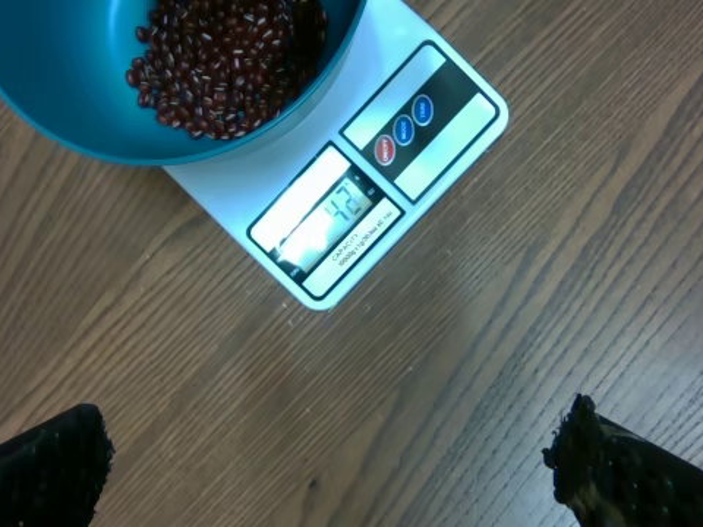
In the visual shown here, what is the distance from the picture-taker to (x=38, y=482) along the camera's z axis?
0.07 metres

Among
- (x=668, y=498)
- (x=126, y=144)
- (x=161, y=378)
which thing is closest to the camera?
(x=668, y=498)

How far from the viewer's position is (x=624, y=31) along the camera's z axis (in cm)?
26.1

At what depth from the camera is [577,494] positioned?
93mm

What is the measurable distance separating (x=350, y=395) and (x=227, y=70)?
0.602ft

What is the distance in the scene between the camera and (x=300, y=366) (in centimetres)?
27.2

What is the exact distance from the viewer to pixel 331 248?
0.26m

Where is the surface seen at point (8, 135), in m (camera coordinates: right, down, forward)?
(-0.213, -0.080, 0.288)

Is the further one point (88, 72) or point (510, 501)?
point (510, 501)

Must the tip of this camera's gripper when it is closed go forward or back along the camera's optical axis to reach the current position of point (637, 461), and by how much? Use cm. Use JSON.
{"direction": "back", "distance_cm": 2.0}

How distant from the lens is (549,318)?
10.32 inches

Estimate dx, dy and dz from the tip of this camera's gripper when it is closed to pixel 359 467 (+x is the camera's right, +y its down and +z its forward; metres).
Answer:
(0.007, 0.082, 0.174)

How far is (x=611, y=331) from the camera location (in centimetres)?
26.0

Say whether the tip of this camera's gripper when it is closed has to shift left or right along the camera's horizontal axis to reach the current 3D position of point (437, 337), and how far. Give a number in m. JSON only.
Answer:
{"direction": "right", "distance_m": 0.051}

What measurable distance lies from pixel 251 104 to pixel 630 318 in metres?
0.23

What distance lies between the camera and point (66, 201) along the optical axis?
285mm

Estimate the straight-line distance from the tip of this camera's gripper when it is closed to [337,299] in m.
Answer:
0.16

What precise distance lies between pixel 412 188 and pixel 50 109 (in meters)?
0.17

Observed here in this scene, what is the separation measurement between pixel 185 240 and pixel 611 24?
269mm

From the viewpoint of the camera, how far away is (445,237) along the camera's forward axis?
0.27m

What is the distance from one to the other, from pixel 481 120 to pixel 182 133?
0.15 m

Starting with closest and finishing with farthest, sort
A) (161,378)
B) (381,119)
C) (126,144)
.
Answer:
1. (126,144)
2. (381,119)
3. (161,378)

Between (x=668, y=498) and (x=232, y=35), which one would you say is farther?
(x=232, y=35)

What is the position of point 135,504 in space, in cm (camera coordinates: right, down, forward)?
(-12.9, 14.4, 27.8)

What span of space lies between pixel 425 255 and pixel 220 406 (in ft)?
0.48

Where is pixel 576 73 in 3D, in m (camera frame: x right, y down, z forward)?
(0.124, -0.105, 0.263)
